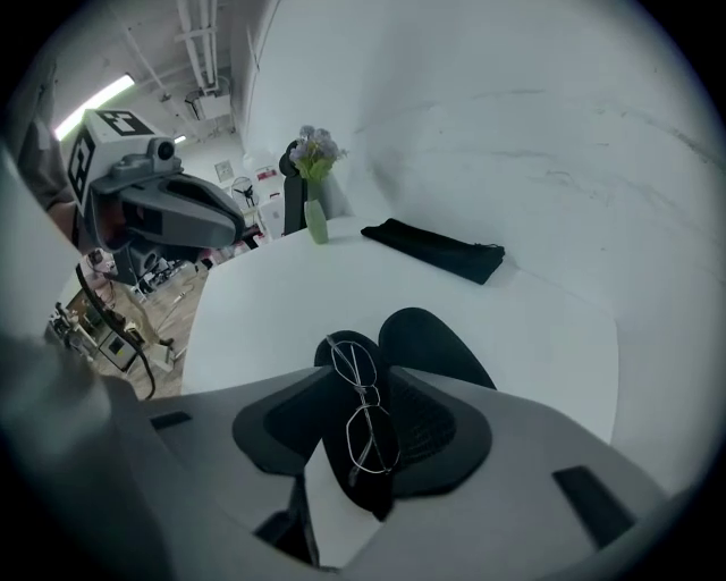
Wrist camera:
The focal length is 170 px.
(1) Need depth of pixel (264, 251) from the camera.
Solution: The estimated depth of pixel (264, 251) from the camera is 21.1 inches.
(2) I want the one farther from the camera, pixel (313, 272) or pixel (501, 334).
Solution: Checking pixel (313, 272) against pixel (501, 334), the farther from the camera turns out to be pixel (313, 272).
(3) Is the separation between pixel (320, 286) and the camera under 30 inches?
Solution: Yes
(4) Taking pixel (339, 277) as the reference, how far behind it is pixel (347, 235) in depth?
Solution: Pixel (347, 235) is more remote from the camera than pixel (339, 277) by 6.9 inches.
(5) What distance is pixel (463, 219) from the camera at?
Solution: Pixel (463, 219) sits 12.9 inches from the camera.
